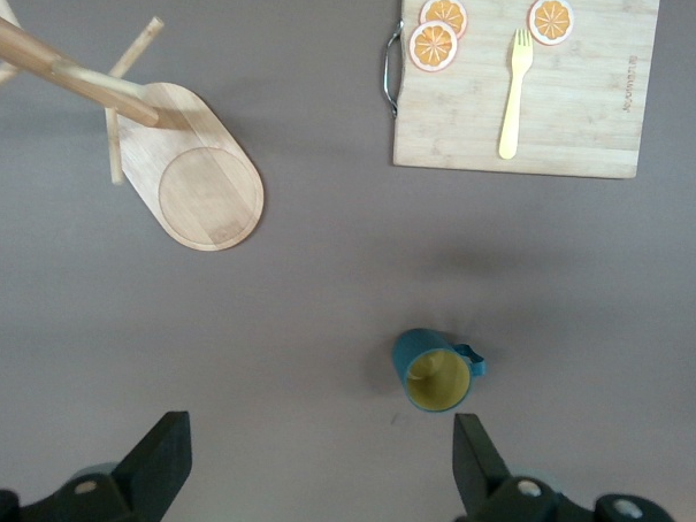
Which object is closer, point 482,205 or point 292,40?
point 292,40

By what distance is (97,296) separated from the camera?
1.882ft

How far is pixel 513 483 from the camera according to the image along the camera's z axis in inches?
4.35

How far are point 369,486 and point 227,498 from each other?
0.20 meters

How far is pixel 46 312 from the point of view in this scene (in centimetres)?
57.1

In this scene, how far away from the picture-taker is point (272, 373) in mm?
606

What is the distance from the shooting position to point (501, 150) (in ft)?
1.88

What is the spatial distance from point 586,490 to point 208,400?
58.2cm

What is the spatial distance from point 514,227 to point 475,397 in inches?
9.77

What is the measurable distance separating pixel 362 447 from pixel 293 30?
0.56m

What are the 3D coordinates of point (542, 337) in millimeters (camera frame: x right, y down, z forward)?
(278, 110, 632)

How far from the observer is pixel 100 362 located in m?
0.58

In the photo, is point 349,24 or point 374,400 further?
point 374,400

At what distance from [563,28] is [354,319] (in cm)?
45.7

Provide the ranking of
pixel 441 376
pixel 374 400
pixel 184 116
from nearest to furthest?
pixel 184 116 → pixel 441 376 → pixel 374 400

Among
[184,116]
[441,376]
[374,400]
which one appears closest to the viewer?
[184,116]

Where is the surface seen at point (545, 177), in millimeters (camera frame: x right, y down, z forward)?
(268, -113, 603)

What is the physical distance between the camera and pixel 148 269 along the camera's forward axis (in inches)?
22.63

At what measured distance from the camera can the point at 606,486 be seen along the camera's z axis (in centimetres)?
67.1

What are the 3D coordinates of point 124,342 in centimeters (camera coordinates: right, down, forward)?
(-29.4, 10.7, 58.4)

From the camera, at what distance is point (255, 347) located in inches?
23.60

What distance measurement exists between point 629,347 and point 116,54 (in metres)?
0.80
